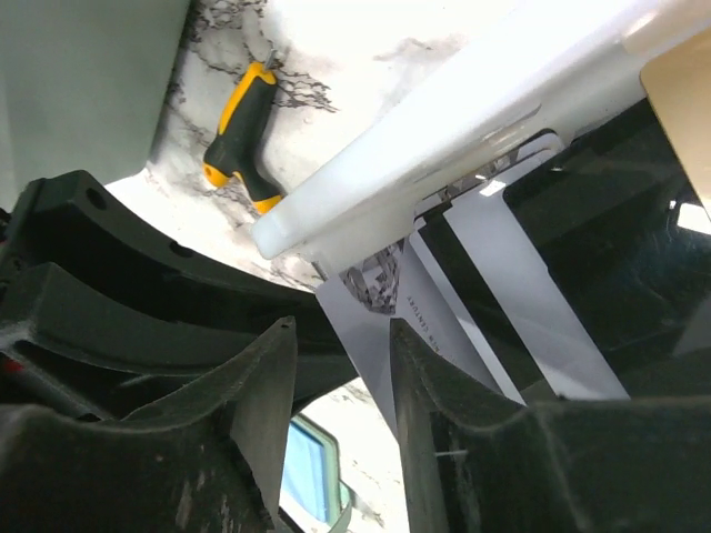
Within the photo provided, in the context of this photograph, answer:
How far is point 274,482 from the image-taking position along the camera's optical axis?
0.11 m

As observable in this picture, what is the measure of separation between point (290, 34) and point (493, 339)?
15.0 cm

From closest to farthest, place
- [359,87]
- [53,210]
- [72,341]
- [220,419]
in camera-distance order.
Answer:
[220,419], [72,341], [53,210], [359,87]

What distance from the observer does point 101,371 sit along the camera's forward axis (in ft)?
0.40

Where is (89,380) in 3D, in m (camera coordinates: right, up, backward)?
(-0.073, -0.030, -0.117)

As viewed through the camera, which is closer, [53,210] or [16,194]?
[53,210]

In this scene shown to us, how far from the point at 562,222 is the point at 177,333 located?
11.7 cm

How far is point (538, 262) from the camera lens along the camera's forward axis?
12.9cm

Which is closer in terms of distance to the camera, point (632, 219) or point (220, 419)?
point (220, 419)

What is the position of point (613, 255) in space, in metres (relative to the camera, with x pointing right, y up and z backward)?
(0.068, 0.004, -0.116)

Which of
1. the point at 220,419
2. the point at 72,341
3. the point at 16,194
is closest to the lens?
the point at 220,419

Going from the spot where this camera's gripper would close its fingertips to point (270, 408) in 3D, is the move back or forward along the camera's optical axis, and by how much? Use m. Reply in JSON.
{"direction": "back", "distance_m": 0.044}

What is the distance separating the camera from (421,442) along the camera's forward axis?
0.07 m

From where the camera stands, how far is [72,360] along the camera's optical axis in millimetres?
113

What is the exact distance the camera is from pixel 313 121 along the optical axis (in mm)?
195

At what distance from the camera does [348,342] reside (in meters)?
0.15

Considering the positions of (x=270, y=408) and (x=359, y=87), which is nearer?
(x=270, y=408)

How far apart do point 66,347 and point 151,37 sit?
0.18m

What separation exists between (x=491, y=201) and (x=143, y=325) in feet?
0.35

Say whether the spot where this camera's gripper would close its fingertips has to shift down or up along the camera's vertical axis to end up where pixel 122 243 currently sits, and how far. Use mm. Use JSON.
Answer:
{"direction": "up", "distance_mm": 28}

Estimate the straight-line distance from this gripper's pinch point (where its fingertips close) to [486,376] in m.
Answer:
0.06

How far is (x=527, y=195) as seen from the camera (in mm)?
124

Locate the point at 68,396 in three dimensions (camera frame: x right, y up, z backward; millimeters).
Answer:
(-76, -33, -112)

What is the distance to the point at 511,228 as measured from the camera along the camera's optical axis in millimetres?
131

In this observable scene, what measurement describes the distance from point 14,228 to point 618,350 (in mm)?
173

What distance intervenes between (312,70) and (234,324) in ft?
0.36

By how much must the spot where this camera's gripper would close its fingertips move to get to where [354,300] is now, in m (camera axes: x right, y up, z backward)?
(0.004, 0.009, -0.002)
